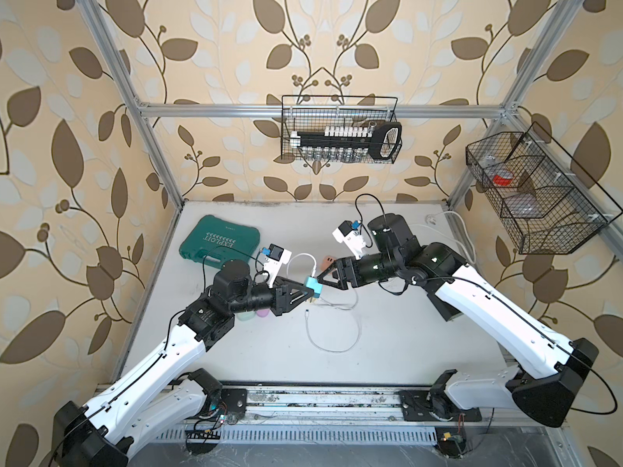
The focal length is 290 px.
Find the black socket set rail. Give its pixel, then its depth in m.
(314, 146), 0.869 m
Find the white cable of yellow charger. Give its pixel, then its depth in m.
(357, 314), 0.916 m
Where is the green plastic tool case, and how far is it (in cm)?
(212, 241), 104.0 cm
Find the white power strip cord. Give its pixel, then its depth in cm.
(430, 219), 113.1 cm
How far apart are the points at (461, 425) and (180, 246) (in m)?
0.987
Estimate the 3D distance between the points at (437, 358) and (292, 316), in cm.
44.8
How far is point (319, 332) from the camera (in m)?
0.876
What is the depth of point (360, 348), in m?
0.849
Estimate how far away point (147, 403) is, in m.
0.451
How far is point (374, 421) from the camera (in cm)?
73.4
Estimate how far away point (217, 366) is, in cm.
85.4
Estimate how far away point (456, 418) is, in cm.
72.7
